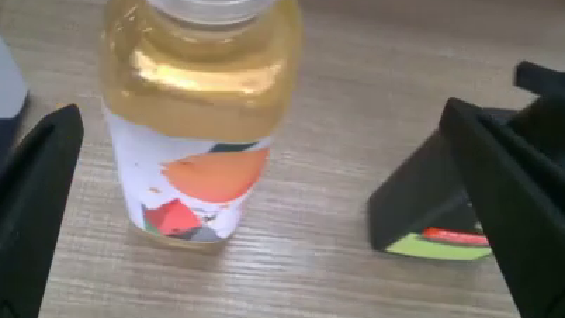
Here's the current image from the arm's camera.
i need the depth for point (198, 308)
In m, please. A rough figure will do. about 0.24 meters
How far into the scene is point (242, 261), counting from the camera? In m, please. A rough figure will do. about 0.26 meters
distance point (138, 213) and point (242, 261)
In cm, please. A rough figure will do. about 7 centimeters
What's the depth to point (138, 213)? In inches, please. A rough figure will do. about 8 inches
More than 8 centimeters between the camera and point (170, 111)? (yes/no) yes
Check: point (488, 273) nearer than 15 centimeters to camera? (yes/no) no
